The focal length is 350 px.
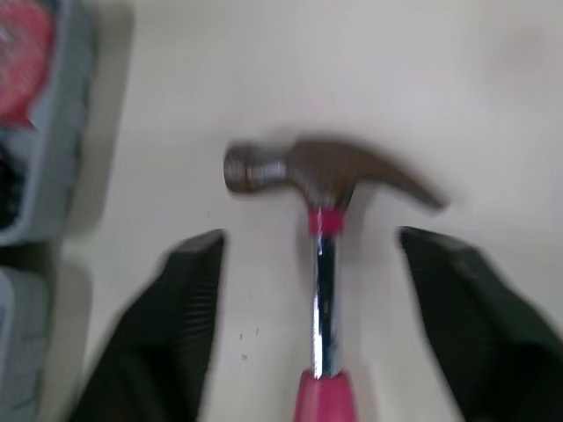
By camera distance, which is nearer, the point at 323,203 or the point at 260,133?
the point at 323,203

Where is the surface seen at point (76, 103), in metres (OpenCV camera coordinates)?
(-0.092, -0.048, 0.154)

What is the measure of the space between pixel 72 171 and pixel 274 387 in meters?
0.124

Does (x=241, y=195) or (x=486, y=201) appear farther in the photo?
(x=241, y=195)

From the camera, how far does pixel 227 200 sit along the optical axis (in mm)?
135

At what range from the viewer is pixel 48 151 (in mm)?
145

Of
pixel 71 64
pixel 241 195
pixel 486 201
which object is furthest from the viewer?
pixel 71 64

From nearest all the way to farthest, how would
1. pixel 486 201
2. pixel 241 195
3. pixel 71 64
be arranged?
pixel 486 201
pixel 241 195
pixel 71 64

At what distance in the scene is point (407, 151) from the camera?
0.119 m

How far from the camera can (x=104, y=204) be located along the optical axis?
149 millimetres

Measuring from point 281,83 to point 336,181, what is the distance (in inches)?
1.99

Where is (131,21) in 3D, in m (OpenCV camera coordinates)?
(-0.071, -0.089, 0.162)

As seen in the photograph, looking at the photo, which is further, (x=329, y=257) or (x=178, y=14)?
(x=178, y=14)

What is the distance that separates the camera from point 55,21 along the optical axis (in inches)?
6.01

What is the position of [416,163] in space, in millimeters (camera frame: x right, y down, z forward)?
(46, -16, 118)

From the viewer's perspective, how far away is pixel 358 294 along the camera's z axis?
0.116 m

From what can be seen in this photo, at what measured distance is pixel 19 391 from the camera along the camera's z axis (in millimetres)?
133

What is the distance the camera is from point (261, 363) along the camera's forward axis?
12.1 centimetres

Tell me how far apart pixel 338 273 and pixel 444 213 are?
40 millimetres

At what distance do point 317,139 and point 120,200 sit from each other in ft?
0.288

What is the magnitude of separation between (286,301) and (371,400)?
42 mm

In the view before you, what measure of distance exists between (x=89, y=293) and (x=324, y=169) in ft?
0.360

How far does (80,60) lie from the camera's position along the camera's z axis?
0.156 metres
